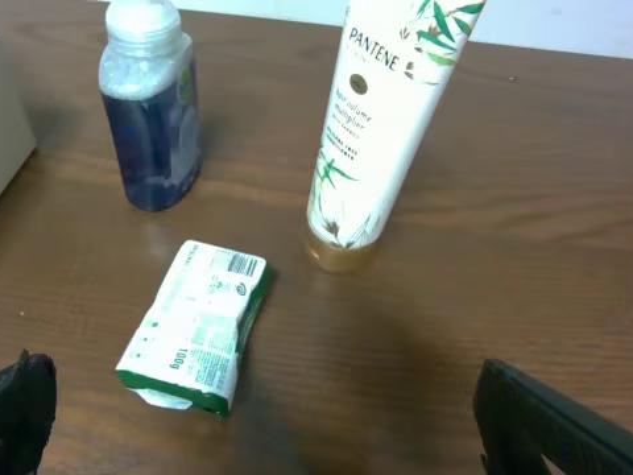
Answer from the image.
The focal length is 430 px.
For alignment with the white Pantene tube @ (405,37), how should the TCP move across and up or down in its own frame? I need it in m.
It's 0.055 meters right and 0.072 meters up in the gripper's frame.
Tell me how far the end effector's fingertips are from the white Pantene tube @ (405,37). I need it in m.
Close to 0.143 meters.
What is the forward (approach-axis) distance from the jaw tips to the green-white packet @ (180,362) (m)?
Close to 0.083 meters.
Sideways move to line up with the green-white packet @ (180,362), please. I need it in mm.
About 38 millimeters left.
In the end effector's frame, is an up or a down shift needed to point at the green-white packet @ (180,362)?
Move the gripper down.
